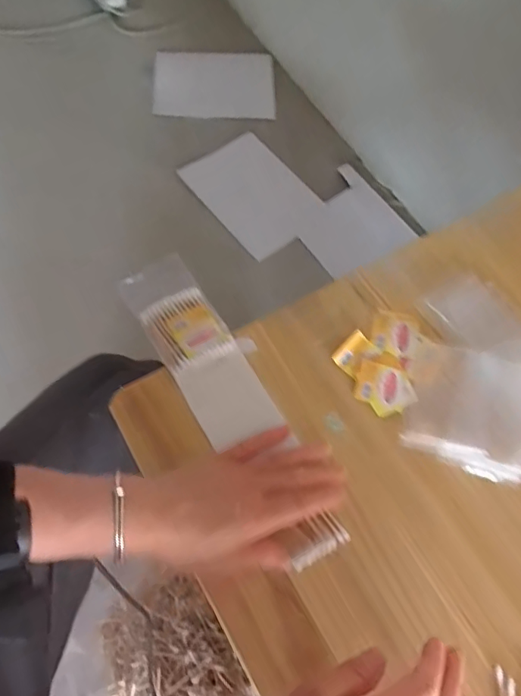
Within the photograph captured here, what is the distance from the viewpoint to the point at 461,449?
44.8 centimetres

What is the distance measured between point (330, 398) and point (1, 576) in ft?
0.914

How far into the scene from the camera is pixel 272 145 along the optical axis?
1261 mm

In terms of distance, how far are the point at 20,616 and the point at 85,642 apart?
1.216ft

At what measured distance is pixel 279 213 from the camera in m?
1.180

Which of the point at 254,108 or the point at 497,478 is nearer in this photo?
the point at 497,478

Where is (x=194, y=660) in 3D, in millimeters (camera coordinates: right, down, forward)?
(-81, 381, 647)

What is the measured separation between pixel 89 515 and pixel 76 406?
16.9 centimetres

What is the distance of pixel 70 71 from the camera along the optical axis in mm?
1551

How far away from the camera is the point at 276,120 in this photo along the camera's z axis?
4.252 ft

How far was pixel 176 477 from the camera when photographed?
38.9cm

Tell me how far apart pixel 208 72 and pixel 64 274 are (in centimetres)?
60.0

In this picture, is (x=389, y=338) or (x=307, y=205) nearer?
(x=389, y=338)

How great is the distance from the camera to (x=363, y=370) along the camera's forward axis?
1.555 ft

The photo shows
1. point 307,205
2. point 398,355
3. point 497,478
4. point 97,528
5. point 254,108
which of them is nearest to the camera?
point 97,528

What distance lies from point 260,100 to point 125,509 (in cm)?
118.2

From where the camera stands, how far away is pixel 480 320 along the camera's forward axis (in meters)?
0.495

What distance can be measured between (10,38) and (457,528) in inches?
65.23

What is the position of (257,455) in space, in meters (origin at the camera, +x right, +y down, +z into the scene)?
(-0.002, 0.085, 0.418)

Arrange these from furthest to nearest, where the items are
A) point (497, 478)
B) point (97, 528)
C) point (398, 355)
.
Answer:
point (398, 355) > point (497, 478) > point (97, 528)

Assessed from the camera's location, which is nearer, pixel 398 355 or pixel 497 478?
pixel 497 478

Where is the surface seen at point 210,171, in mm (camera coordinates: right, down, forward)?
(-116, -404, 1216)

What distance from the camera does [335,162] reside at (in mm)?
1242
